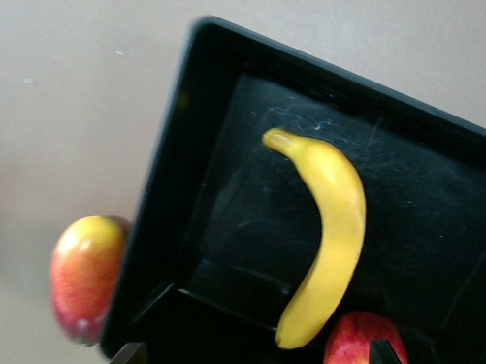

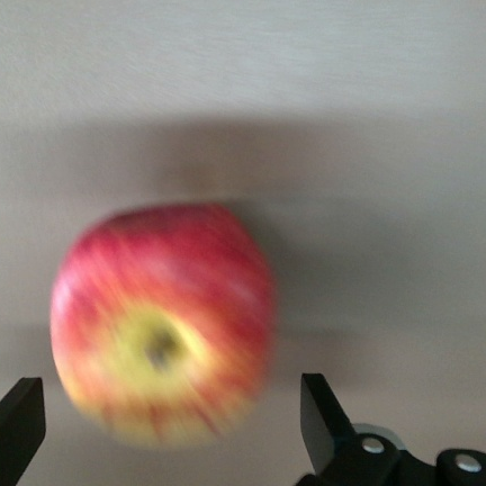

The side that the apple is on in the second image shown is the left.
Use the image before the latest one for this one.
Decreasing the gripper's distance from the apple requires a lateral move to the right.
